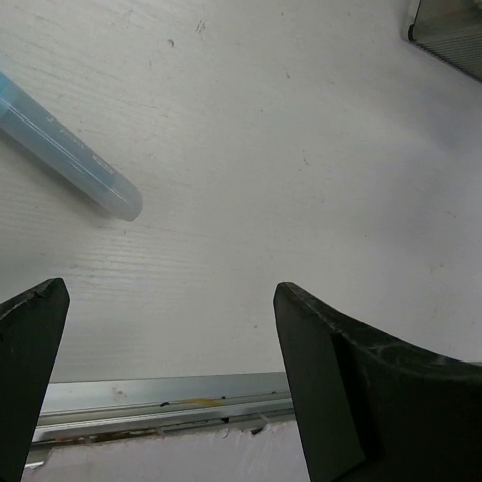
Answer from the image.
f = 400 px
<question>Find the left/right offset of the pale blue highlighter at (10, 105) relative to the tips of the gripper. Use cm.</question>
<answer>6.4 cm to the left</answer>
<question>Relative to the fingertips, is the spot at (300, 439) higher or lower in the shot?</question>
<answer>lower</answer>
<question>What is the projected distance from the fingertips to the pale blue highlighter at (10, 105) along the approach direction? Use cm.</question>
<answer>6.0 cm</answer>
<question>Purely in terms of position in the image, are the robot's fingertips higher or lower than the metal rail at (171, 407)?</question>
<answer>higher</answer>
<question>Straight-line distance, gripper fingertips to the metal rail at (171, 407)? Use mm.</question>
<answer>151 mm</answer>
